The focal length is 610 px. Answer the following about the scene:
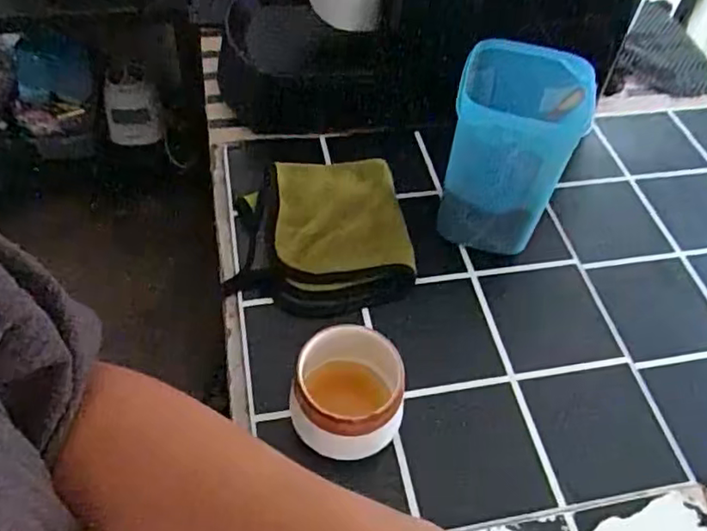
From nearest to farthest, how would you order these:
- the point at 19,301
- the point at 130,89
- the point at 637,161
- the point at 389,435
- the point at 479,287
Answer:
the point at 19,301 < the point at 389,435 < the point at 479,287 < the point at 637,161 < the point at 130,89

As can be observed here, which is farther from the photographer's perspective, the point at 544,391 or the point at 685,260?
the point at 685,260

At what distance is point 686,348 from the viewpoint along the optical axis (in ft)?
1.618

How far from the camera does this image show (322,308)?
49.3cm

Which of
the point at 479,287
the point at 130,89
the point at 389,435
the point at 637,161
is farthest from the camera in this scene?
the point at 130,89

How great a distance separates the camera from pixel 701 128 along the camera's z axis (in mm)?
702

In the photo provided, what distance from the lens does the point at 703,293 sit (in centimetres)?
52.0

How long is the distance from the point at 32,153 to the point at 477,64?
1715mm

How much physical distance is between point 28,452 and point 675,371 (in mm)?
455

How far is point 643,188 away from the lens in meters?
0.613

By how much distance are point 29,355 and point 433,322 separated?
31.0cm

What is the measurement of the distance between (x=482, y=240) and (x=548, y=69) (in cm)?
15.2

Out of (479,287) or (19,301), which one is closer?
(19,301)

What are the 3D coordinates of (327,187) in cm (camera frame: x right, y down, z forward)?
(-2.4, -7.1, 54.8)

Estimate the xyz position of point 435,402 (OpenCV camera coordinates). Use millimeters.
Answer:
(62, 103, 455)

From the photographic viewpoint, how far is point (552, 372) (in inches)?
18.62

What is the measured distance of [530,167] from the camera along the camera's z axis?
0.482 metres

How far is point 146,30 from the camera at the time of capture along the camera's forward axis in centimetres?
151.9

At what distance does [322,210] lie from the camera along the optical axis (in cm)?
52.9

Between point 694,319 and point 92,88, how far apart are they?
1664mm

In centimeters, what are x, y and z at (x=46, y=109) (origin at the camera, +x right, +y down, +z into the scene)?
(-85.3, -43.3, 168.3)

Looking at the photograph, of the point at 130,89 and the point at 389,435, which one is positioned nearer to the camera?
the point at 389,435

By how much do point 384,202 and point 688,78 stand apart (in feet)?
1.535
